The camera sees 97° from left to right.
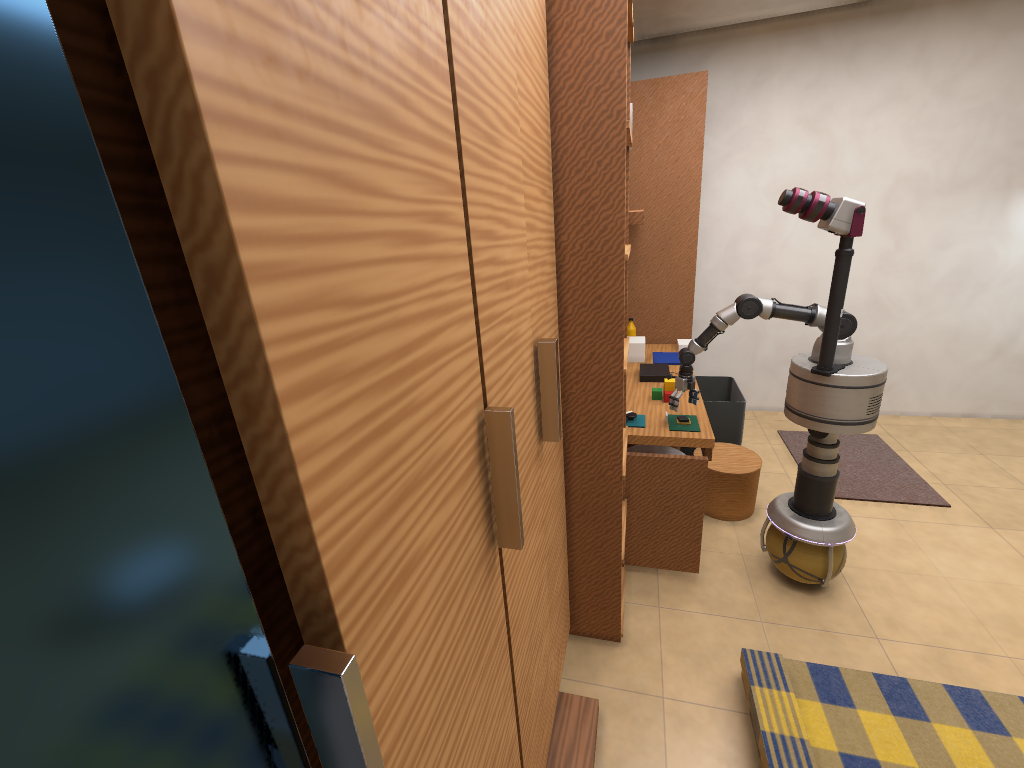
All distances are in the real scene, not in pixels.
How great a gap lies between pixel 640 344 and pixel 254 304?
3.011 metres

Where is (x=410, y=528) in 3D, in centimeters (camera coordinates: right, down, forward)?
(-12.8, 18.2, 57.5)

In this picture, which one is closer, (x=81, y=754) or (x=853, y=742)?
(x=81, y=754)

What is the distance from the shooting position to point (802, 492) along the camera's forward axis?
2.135m

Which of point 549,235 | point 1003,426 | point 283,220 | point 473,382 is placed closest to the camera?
point 283,220

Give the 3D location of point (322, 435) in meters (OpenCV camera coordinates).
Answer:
(-0.171, 0.046, 0.410)

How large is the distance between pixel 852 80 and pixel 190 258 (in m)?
4.393

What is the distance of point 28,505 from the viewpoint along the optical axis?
0.212 meters

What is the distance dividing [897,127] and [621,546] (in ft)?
11.940

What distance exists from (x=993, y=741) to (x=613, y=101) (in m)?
2.335

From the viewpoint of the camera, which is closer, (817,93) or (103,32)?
(103,32)

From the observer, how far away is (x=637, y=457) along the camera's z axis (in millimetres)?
2180

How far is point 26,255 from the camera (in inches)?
8.25

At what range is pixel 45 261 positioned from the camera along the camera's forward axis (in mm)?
216

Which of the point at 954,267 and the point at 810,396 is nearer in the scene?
the point at 810,396

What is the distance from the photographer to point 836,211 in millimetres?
1625

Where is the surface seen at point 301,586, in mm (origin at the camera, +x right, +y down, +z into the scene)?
(-200, 192, 432)

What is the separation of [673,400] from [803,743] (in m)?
1.297

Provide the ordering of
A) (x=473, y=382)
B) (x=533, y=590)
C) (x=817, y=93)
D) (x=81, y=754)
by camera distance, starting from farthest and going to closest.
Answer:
1. (x=817, y=93)
2. (x=533, y=590)
3. (x=473, y=382)
4. (x=81, y=754)

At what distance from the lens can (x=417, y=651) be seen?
1.972ft

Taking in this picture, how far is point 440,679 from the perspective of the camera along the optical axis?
0.675m

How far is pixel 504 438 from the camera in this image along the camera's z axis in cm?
82.0

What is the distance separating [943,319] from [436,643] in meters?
4.610
